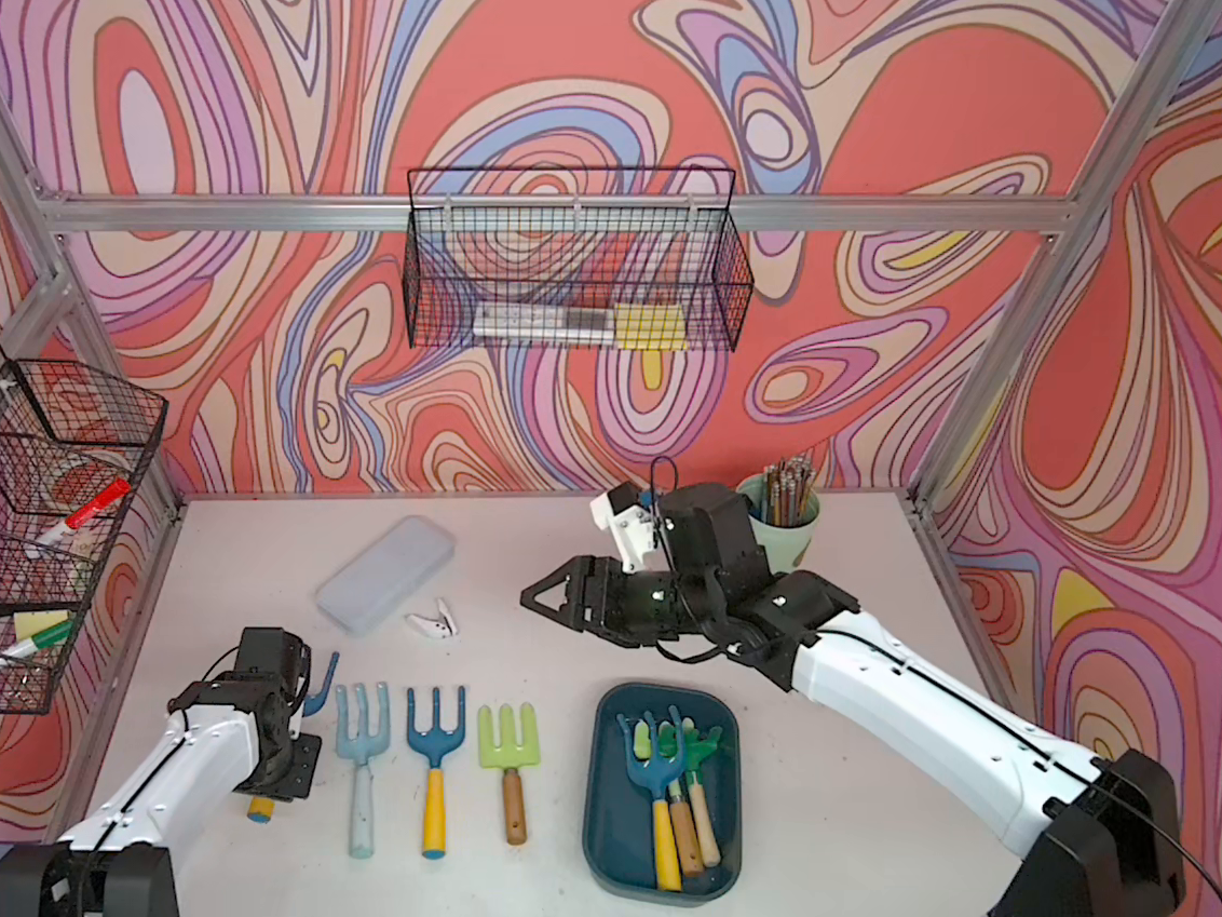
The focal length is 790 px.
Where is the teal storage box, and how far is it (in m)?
(619, 847), 0.870 m
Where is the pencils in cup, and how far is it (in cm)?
(788, 482), 99.5 cm
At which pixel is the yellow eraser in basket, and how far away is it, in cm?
(653, 319), 92.6 cm
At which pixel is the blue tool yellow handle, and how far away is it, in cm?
(656, 772), 92.6 cm
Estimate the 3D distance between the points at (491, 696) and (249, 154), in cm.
69.0
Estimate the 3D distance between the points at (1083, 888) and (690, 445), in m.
0.86
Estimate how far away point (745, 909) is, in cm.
84.1
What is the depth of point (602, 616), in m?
0.68
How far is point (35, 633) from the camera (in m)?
0.73
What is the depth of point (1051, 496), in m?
0.99
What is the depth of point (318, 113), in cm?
85.7
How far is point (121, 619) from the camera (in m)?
1.14
